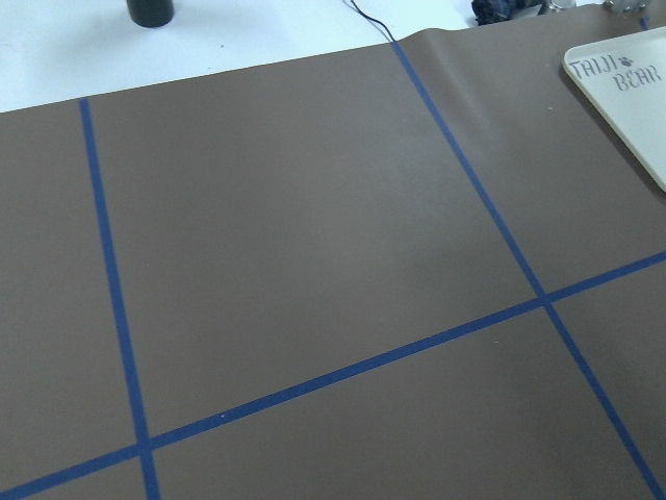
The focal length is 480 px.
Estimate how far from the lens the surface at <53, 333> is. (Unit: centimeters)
approximately 43.8 centimeters
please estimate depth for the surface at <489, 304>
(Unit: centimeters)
approximately 49.6 centimeters
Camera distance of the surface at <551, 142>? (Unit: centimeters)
approximately 60.7 centimeters
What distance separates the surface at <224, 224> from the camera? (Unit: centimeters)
approximately 50.6 centimeters
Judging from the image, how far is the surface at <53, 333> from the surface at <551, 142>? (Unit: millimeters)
approximately 593 millimeters
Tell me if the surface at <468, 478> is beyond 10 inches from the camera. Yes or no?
yes
